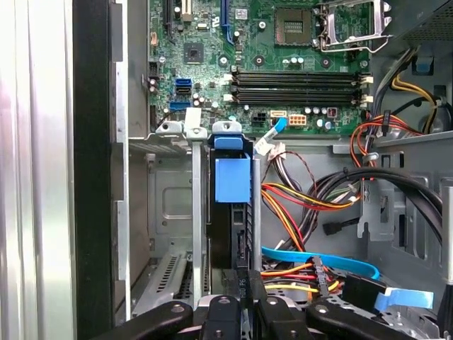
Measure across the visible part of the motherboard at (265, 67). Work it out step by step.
True span: about 24.4 cm
Endpoints: (149, 67), (367, 67)
Span in pixels = 367 - 149 = 218 px
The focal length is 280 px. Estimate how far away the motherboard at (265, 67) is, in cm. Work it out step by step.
Distance from the camera = focal length * true span / span in pixels = 280 * 24.4 / 218 = 31.3 cm
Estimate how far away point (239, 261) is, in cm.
17.4
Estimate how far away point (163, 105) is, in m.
0.30
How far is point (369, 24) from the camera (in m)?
0.31
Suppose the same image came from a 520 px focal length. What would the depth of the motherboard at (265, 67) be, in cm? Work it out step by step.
Distance from the camera = focal length * true span / span in pixels = 520 * 24.4 / 218 = 58.2 cm
